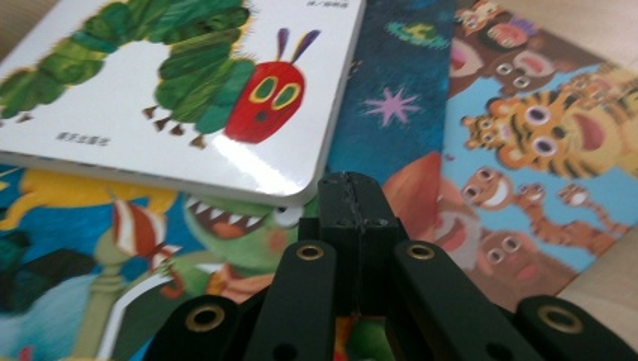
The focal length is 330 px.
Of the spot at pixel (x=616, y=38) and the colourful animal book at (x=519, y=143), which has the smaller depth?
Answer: Pretty sure it's the colourful animal book at (x=519, y=143).
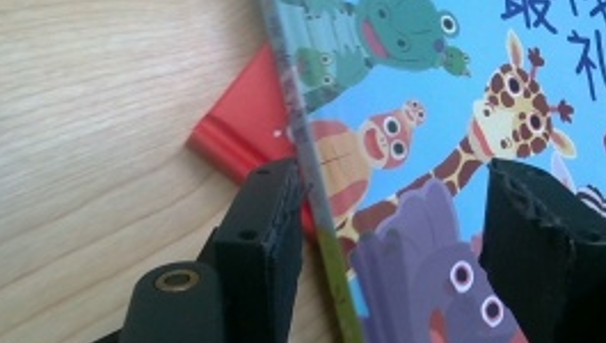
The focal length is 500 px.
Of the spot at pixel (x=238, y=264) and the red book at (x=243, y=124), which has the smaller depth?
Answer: Pretty sure it's the spot at pixel (x=238, y=264).
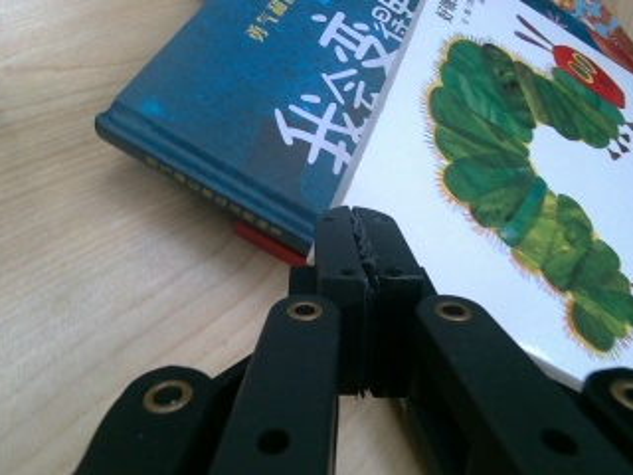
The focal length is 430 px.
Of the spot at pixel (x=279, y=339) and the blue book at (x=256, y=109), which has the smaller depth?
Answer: Pretty sure it's the spot at pixel (x=279, y=339).
